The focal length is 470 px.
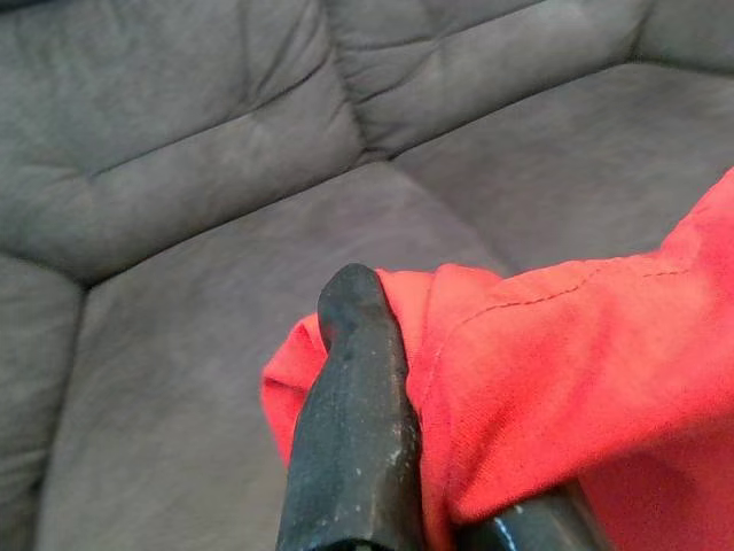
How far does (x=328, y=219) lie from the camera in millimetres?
572

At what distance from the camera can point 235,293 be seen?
0.504m

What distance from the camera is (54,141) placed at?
0.545 metres

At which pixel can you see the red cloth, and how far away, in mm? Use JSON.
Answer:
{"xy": [574, 378], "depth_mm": 56}

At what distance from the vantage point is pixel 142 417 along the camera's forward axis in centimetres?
41.3

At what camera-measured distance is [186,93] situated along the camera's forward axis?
576mm

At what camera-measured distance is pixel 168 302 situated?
52.9 cm

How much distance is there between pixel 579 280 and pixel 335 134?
0.634m

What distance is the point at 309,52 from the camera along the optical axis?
0.624 meters

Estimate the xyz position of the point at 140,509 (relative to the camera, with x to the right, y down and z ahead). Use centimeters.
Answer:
(-17.8, 18.1, 35.7)

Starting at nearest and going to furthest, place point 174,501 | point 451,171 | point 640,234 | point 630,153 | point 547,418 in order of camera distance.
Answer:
point 547,418 < point 174,501 < point 640,234 < point 630,153 < point 451,171

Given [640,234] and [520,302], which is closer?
[520,302]

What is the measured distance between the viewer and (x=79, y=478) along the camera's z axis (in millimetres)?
391

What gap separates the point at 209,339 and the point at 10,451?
0.591 ft

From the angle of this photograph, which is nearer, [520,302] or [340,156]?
[520,302]

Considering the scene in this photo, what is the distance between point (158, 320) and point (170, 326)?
0.024 meters

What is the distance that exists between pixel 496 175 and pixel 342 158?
22.6cm

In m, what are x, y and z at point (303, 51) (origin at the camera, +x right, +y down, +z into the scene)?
(-0.090, -0.300, 0.619)
